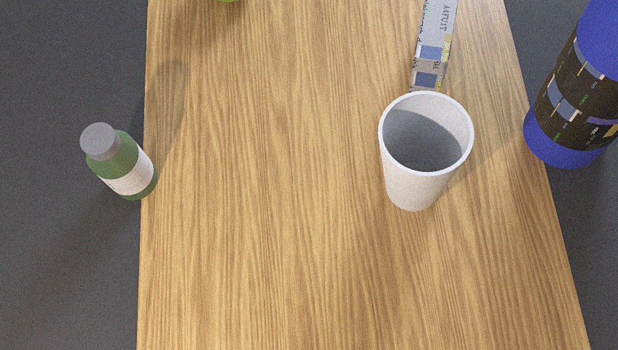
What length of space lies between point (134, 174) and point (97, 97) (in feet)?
0.447

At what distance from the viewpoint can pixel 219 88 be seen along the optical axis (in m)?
0.605

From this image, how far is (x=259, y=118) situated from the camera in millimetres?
588

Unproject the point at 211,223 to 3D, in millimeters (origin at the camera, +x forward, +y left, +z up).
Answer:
(551, 91, -45)

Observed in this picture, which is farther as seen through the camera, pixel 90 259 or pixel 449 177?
pixel 90 259

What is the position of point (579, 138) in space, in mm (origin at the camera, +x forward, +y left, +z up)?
(489, -225, 30)

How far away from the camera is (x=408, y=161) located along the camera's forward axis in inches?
21.71

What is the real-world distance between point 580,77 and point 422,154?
152 millimetres

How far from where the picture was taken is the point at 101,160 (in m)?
0.493

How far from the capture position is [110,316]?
1.724 ft

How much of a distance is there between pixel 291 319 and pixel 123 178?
0.193 m

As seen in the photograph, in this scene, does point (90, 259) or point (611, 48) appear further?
point (90, 259)

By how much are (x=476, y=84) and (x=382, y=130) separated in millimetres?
184

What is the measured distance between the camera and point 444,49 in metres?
0.518

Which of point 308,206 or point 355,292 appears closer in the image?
point 355,292

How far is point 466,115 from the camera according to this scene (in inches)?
17.57

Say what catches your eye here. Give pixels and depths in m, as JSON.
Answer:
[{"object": "bottle", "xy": [119, 161], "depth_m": 0.502}, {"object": "box", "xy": [433, 45], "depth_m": 0.521}, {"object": "cup", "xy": [423, 146], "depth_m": 0.525}]

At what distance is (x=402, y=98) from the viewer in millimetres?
456
